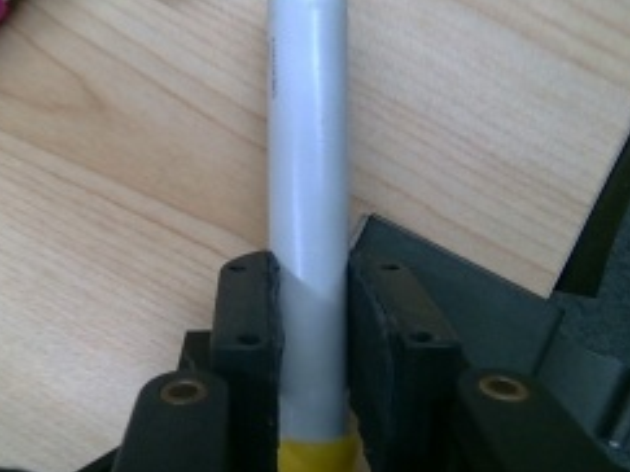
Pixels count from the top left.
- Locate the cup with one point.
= Cup not found.
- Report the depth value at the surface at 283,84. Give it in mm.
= 88
